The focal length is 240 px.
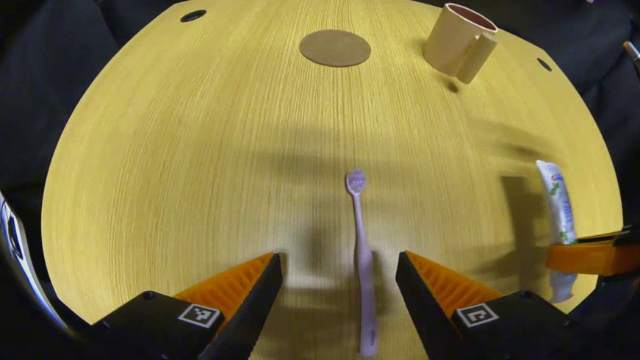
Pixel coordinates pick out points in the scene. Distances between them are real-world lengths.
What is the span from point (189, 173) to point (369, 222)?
16.8 cm

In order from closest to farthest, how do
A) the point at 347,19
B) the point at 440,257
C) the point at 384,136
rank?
the point at 440,257 → the point at 384,136 → the point at 347,19

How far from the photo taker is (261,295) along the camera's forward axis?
111mm

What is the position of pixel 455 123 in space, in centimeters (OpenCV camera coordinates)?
(15.4, -7.3, 22.8)

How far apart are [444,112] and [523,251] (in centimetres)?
20.7

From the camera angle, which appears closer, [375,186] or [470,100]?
[375,186]

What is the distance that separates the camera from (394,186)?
0.198m

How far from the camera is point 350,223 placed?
0.186m

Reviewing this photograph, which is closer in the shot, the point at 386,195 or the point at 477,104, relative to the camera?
the point at 386,195

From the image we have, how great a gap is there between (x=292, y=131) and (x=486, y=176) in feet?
0.681

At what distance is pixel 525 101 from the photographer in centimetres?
25.8

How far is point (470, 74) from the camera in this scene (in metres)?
0.225

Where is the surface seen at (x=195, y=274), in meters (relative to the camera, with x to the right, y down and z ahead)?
(-0.107, 0.091, 0.164)

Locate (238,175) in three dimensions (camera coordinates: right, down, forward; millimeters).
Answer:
(-71, -3, 196)

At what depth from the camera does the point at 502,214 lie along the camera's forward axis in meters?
0.190

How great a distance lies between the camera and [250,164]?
20.1 centimetres

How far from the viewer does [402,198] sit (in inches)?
7.66

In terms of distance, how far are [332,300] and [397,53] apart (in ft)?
1.109

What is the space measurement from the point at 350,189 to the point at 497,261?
0.173 metres

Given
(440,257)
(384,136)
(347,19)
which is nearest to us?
(440,257)

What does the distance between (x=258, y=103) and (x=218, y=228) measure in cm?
14.3

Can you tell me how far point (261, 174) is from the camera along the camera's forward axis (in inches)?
7.79

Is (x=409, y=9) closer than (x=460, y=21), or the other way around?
(x=460, y=21)
